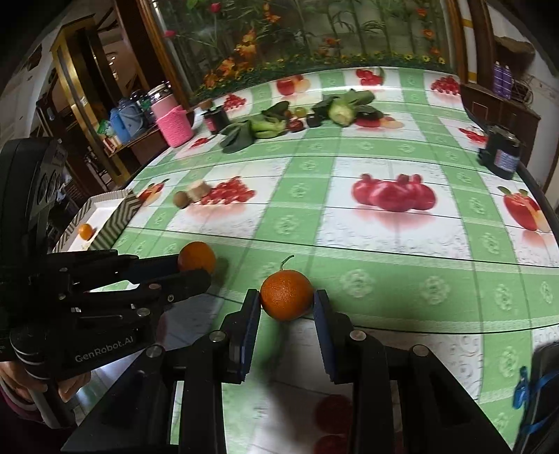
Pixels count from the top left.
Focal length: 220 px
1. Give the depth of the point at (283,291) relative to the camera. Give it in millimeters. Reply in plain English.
The point at (283,291) sits 113 mm from the camera.
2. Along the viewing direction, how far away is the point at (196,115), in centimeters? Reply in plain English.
The point at (196,115) appears at a camera distance of 58.5 cm.
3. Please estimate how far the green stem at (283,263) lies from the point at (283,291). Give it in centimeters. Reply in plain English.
The green stem at (283,263) and the point at (283,291) are 5.8 cm apart.
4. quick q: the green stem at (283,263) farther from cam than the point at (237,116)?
No.
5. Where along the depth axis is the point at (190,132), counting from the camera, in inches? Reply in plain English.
The point at (190,132) lies at roughly 19.5 in from the camera.
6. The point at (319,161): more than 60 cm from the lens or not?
No.
